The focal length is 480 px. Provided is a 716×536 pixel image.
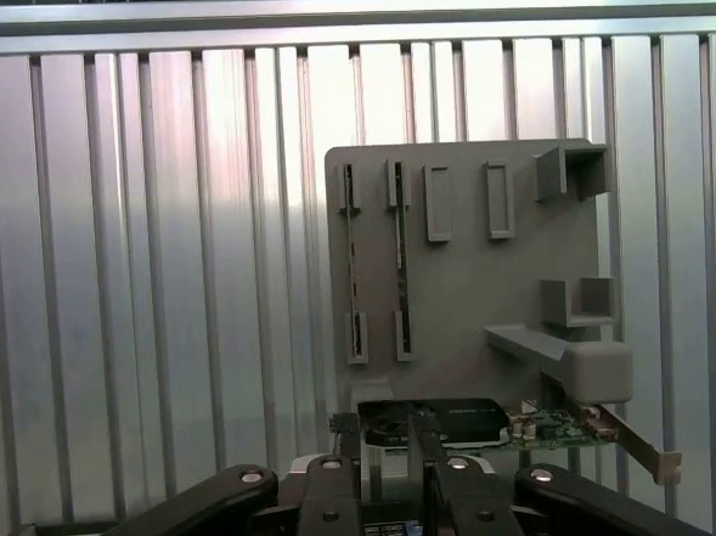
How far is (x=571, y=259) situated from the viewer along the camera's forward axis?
366mm

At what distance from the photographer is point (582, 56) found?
1.236 feet

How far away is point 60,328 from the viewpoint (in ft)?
1.19

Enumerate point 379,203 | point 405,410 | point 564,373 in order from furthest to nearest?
point 379,203 → point 405,410 → point 564,373

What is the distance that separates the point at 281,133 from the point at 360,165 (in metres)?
0.07

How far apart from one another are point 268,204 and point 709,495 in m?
0.42

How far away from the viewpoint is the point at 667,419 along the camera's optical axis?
37.7 cm

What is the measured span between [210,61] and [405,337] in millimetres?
255

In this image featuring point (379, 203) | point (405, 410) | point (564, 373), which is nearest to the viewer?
point (564, 373)

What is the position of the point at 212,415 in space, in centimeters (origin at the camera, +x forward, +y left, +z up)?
(36.4, 11.2, -11.3)

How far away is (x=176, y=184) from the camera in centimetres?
36.6

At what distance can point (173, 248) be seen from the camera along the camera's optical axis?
365 millimetres

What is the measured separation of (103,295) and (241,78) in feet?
0.64

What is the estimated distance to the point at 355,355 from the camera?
0.34 metres

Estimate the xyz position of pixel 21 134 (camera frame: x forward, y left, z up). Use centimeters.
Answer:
(36.3, 25.5, 10.1)

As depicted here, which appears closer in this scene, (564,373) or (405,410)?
(564,373)

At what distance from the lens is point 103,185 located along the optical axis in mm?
365

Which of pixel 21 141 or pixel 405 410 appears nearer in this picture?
pixel 405 410

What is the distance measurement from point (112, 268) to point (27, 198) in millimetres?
83

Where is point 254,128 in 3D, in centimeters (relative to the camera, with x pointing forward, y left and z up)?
(36.9, 7.9, 10.7)

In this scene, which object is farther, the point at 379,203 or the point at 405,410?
the point at 379,203

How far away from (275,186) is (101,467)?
253 millimetres

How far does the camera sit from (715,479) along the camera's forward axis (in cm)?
37.8
